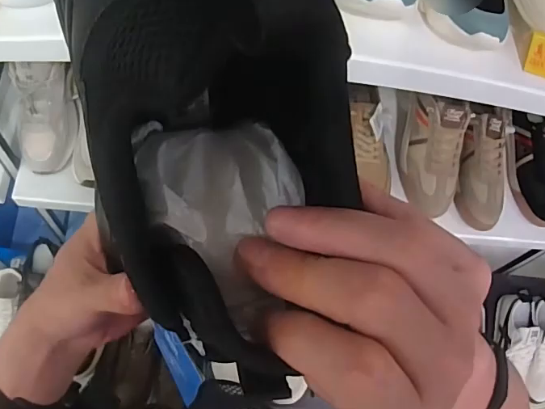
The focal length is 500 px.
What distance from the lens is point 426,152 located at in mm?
778

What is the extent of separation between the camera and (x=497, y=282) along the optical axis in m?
1.132

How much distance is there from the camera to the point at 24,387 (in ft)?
0.945

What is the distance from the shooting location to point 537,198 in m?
0.816

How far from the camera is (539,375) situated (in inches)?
38.13

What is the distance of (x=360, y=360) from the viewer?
134 mm

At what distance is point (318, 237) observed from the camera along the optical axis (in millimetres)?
153

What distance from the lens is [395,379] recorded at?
13.7 centimetres
